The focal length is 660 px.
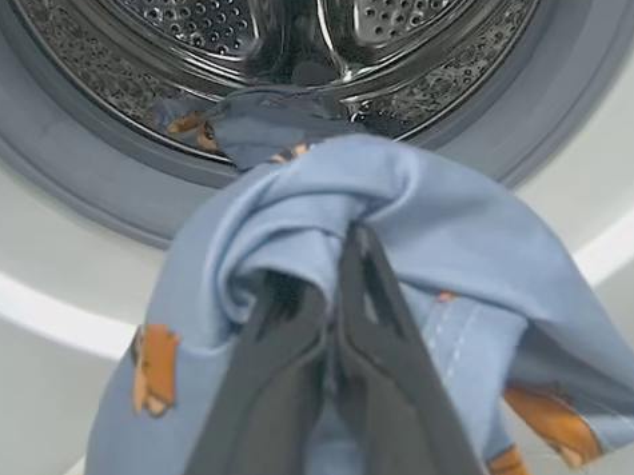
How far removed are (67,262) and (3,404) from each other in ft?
0.389

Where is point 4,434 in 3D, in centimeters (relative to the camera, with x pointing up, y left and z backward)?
(-12.9, 20.5, -45.1)

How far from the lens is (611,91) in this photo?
31.3 cm

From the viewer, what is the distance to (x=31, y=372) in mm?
410

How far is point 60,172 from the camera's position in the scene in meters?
0.343

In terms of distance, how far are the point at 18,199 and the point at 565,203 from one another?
0.968 ft

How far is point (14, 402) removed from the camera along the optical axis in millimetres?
429

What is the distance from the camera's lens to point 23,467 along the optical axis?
47.8 centimetres

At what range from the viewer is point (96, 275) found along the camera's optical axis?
0.387 m

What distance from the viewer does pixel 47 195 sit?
13.76 inches

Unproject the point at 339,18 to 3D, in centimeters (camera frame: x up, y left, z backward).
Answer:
(22.5, -2.2, -65.3)

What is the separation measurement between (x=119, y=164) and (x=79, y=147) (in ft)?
0.086

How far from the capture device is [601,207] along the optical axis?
1.174ft

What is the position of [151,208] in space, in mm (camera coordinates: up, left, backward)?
(16, 93, -374)

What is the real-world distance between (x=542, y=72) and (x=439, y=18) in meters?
0.354

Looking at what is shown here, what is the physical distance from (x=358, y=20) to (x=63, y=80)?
0.357 meters

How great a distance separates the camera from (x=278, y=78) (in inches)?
27.25
